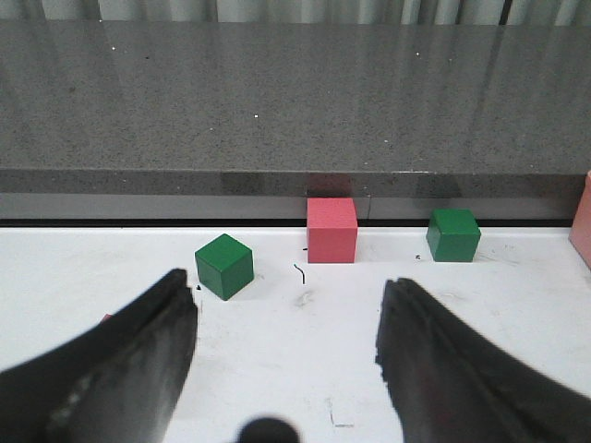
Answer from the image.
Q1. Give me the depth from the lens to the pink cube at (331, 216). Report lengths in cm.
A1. 56

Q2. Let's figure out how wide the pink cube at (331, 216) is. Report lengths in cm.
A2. 6

